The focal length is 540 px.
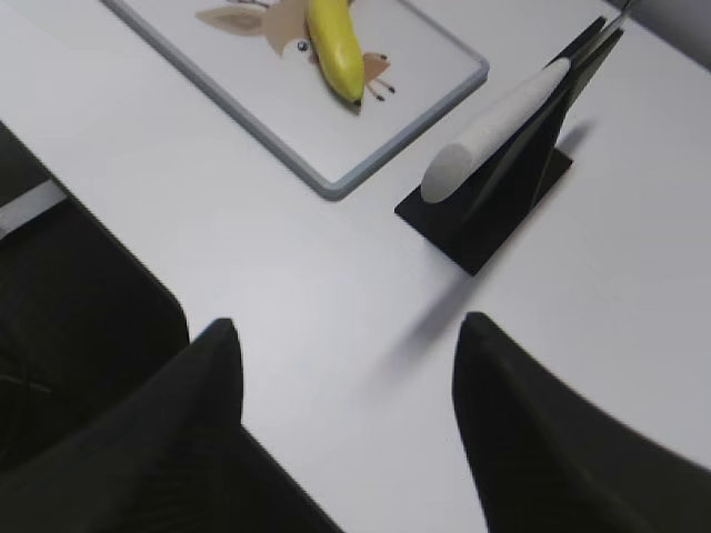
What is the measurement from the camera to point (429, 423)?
1.113 feet

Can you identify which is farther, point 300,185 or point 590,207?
point 590,207

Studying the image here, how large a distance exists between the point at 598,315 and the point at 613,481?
0.370m

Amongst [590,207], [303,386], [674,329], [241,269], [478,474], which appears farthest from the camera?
[590,207]

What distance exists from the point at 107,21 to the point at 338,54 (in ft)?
0.642

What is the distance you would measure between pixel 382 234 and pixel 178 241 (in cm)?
14.4

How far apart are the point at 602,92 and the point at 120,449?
0.554 m

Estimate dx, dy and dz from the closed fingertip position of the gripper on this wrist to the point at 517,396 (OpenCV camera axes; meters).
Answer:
(0.026, -0.002, -0.035)

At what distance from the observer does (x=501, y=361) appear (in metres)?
0.096

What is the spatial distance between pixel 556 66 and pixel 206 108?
259 mm

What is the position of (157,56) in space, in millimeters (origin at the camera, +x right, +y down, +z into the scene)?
(-162, -155, 446)

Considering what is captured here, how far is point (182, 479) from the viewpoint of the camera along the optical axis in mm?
83

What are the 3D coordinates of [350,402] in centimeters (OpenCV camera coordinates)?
(-0.4, 9.6, 33.7)

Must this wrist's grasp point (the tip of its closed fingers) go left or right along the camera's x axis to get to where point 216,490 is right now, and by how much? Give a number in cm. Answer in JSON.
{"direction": "left", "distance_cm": 2.5}

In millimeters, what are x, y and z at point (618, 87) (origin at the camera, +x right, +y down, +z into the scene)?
(253, -155, 534)

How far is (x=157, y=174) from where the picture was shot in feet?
1.286

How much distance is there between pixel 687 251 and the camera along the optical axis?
44.8 cm

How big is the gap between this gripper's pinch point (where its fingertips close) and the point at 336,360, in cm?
23.2

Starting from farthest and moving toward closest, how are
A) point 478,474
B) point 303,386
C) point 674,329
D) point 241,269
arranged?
1. point 674,329
2. point 241,269
3. point 303,386
4. point 478,474

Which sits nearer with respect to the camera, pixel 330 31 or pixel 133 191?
pixel 133 191

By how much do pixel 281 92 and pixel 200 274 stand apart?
0.171 metres

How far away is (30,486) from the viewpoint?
63 mm

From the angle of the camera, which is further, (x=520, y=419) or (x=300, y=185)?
(x=300, y=185)

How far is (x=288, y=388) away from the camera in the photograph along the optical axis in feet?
1.096

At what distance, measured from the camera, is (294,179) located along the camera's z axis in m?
0.412

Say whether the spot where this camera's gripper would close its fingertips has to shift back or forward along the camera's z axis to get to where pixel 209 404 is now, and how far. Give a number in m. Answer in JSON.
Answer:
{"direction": "back", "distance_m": 0.026}

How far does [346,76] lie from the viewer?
16.98 inches
